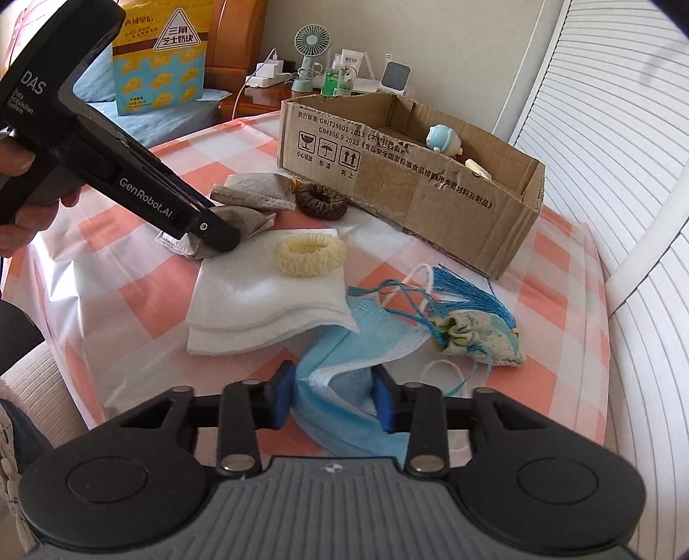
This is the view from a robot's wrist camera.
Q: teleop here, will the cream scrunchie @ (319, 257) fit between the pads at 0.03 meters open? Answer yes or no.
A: no
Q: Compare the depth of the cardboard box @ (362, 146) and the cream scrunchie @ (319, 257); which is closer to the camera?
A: the cream scrunchie
